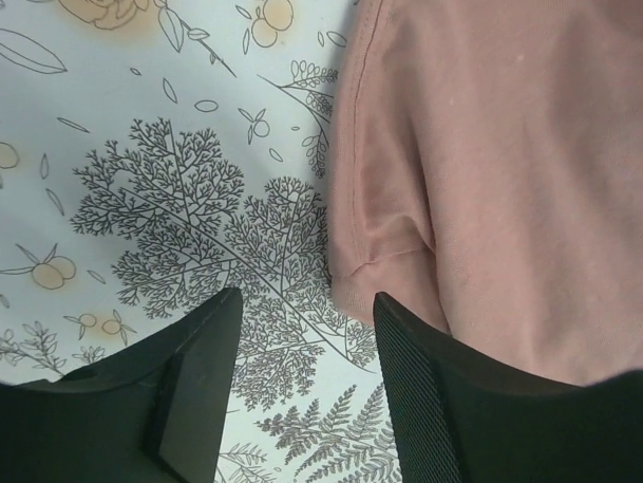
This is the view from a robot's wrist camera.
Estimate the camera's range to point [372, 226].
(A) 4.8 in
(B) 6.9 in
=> B
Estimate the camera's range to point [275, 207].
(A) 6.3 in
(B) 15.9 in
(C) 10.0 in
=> A
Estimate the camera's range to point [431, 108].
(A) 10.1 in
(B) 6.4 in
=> B
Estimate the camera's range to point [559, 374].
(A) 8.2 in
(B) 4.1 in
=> A
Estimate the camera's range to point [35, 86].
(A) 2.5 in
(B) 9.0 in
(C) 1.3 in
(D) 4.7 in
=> D
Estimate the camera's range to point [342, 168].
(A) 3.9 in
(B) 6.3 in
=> B
